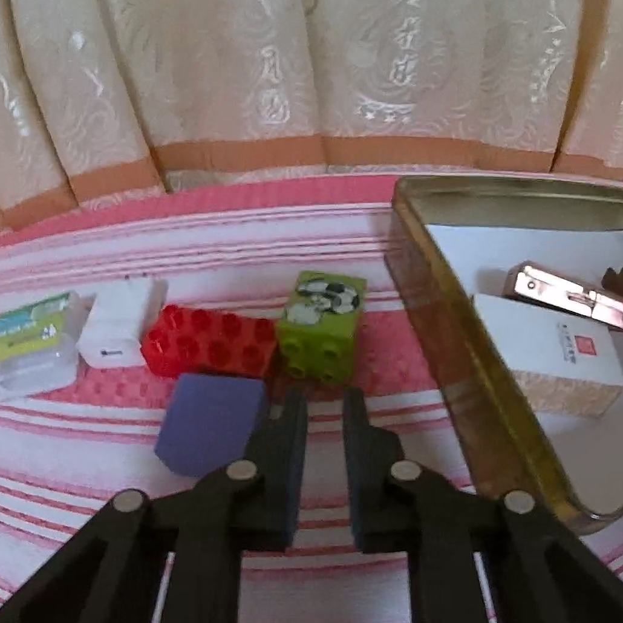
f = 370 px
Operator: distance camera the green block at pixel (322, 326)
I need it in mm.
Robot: 146 mm
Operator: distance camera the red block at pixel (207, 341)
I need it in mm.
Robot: 160 mm
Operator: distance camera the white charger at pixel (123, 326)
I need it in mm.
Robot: 164 mm
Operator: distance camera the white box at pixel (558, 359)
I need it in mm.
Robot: 130 mm
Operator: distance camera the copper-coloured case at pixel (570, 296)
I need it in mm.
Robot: 149 mm
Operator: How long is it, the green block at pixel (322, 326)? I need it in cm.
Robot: 4.8 cm
